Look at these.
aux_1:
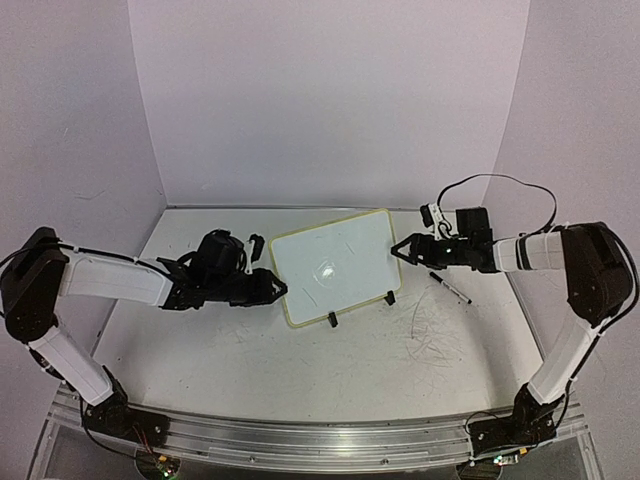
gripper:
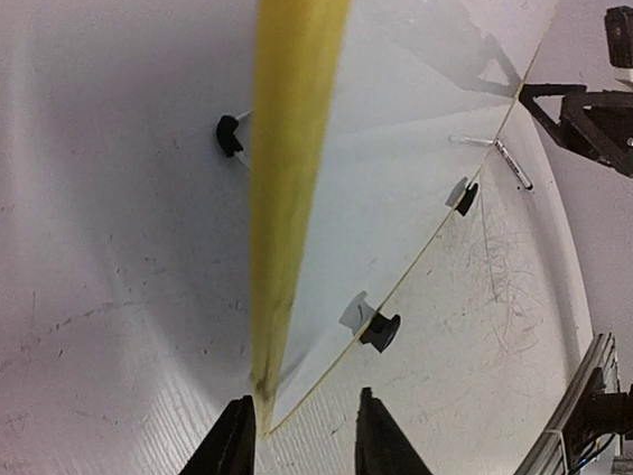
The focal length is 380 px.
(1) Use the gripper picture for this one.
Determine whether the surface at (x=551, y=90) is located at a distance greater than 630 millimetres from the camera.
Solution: no
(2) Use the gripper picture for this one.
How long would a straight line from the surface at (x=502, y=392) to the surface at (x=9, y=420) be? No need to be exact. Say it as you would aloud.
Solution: three hundred ninety-five millimetres
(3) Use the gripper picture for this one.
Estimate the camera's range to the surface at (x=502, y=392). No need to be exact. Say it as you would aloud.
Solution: three hundred thirty-three millimetres
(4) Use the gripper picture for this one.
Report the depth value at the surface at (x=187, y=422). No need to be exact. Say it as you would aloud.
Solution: one hundred seventy-one millimetres
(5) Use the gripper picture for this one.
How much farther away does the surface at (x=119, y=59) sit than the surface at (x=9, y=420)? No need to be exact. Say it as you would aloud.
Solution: sixty-nine millimetres
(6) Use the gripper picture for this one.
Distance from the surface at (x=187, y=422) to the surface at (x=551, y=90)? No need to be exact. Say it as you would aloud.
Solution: three hundred eighty millimetres
